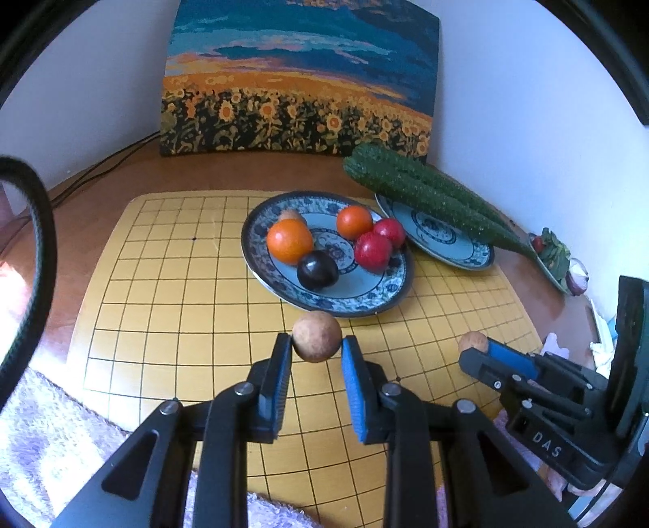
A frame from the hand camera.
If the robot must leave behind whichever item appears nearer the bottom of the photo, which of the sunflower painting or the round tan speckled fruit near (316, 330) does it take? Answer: The sunflower painting
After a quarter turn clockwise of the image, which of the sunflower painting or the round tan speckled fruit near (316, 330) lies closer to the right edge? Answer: The sunflower painting
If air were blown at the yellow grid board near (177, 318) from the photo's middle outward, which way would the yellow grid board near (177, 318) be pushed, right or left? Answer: Left
